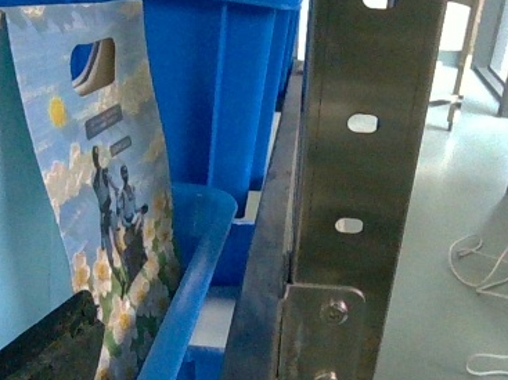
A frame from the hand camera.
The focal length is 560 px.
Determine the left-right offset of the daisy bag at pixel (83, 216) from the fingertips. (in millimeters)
In the left-right direction, the daisy bag at pixel (83, 216) is displaced from the claw by 86 mm left.
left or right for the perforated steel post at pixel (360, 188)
To center on the perforated steel post at pixel (360, 188), the arm must translate right.
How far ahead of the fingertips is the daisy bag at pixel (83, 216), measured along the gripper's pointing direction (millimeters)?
The fingertips would draw even with the daisy bag at pixel (83, 216) after a forward move of 97 mm.
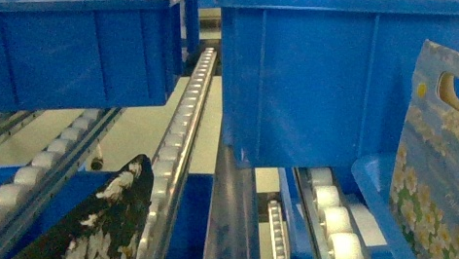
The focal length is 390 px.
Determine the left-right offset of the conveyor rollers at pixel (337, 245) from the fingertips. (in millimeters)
In the left-right direction, the conveyor rollers at pixel (337, 245) are displaced from the claw by 35 mm right.
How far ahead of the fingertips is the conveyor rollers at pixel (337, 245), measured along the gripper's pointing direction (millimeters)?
The fingertips would draw even with the conveyor rollers at pixel (337, 245) after a forward move of 129 mm.
